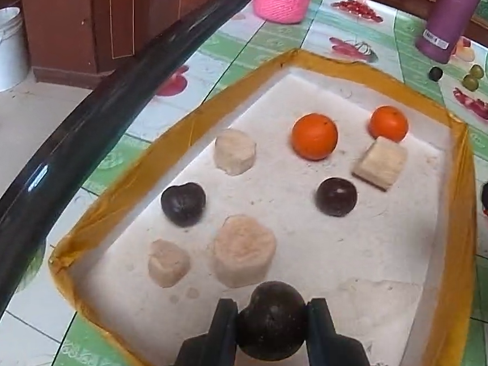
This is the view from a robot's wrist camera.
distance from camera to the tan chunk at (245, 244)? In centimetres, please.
17.2 cm
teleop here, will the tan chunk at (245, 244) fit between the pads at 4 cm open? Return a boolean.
true
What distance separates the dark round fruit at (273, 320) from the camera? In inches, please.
4.3 in
